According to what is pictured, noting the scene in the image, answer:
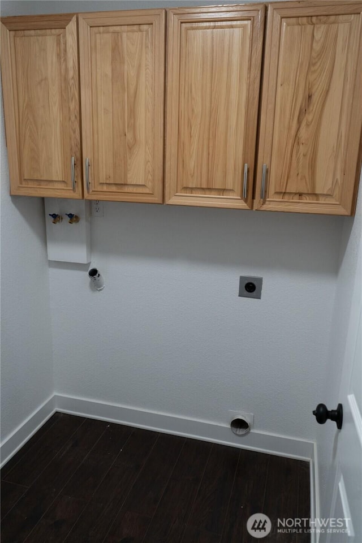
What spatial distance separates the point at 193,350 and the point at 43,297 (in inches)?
35.6

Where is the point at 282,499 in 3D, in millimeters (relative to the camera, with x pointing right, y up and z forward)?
(478, -1074, 2053)

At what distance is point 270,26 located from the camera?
1605mm

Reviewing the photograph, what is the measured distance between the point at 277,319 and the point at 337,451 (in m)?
1.01

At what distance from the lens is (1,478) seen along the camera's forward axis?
2135mm

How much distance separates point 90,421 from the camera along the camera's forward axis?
2.61 metres

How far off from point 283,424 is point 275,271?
84 cm

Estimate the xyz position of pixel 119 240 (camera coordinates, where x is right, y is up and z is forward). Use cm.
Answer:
(-33, 17, 235)

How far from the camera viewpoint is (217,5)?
183 cm

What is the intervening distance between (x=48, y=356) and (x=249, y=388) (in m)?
1.19

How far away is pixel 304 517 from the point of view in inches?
77.5

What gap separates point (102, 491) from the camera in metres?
2.08

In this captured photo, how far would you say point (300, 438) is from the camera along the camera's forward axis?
2.32 m

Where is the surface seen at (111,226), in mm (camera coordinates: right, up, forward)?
(-375, 242, 2344)

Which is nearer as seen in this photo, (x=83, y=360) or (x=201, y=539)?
(x=201, y=539)

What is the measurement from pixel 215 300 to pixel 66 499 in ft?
3.87

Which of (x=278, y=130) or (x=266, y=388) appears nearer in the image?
(x=278, y=130)

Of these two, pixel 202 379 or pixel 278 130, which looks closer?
pixel 278 130

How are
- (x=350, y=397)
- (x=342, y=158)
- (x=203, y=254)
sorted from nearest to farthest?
(x=350, y=397) → (x=342, y=158) → (x=203, y=254)

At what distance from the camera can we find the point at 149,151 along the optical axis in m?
1.85

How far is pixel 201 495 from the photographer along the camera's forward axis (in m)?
2.07

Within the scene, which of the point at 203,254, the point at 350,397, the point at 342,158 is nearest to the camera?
the point at 350,397

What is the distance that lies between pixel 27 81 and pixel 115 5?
58 cm
